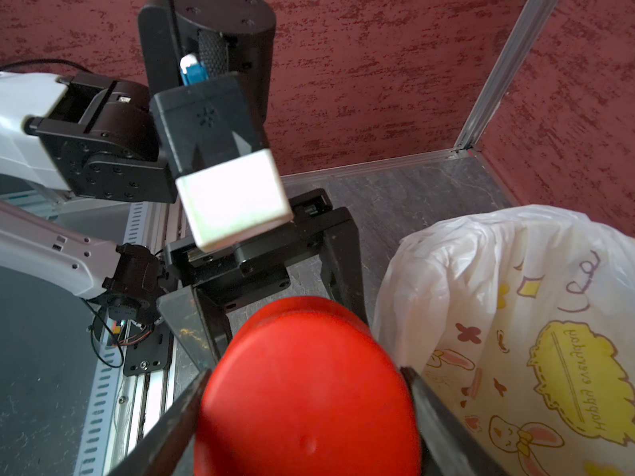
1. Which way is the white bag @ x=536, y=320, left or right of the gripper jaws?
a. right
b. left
a
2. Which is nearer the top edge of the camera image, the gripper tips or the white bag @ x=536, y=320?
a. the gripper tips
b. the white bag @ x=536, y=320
b
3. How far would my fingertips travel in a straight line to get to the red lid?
21 millimetres.
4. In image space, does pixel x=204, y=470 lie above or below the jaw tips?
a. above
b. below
b
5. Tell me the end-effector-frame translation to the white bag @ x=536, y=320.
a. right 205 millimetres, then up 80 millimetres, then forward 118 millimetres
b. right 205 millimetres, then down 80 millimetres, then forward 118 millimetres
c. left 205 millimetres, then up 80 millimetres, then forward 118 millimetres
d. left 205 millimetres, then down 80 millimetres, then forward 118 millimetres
b
